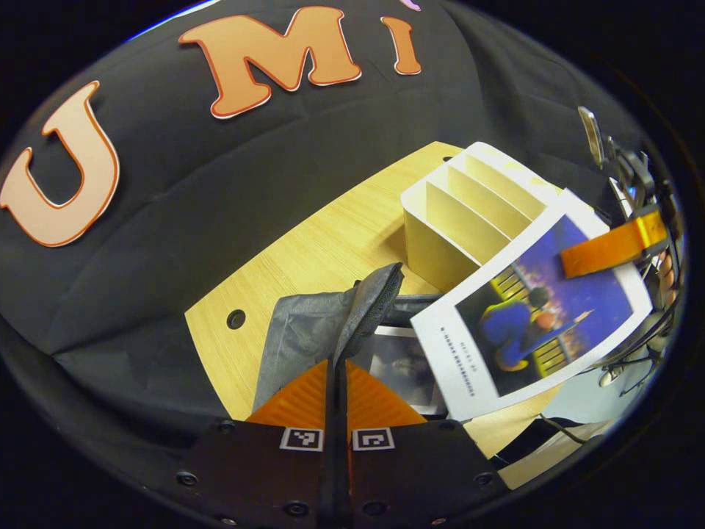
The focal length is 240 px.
Depth of the wooden table at (x=318, y=250) from the viewer?
23 in
Depth of the grey schoolbag at (x=302, y=331) from the viewer?
17 in
Depth of the spot at pixel (x=299, y=209) from the viewer?
25 in
Depth of the cream bookshelf at (x=449, y=221) from the viewer?
17 in
Depth of the spot at pixel (x=355, y=377) from the viewer?
5 in
Depth of the spot at pixel (x=355, y=411) from the viewer?
3 in
How distant is the cream bookshelf at (x=449, y=221) from the grey schoolbag at (x=302, y=331)?
15 in
